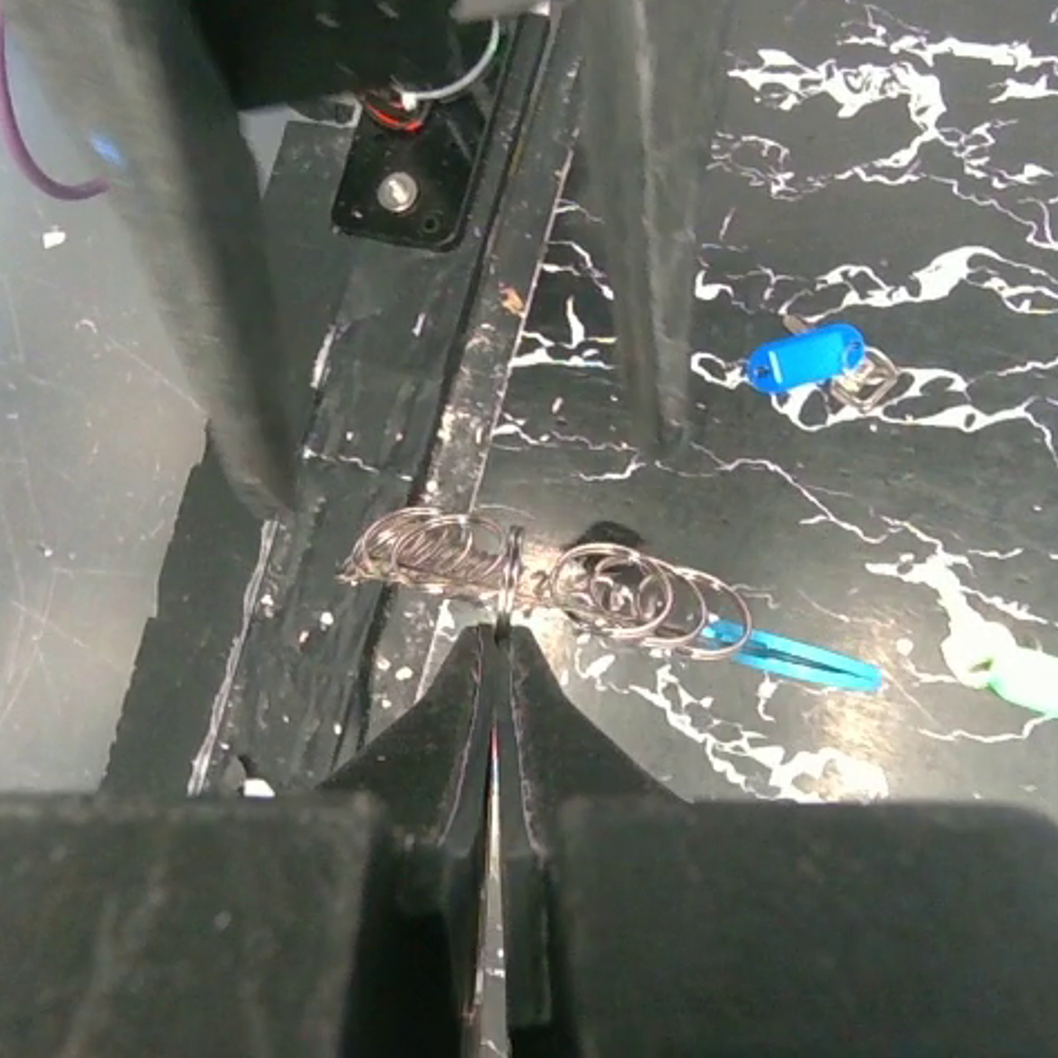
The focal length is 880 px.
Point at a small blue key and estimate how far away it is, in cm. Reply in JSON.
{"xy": [806, 359], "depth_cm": 37.7}
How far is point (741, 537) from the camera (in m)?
0.379
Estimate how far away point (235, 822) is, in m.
0.033
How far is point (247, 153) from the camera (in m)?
0.135
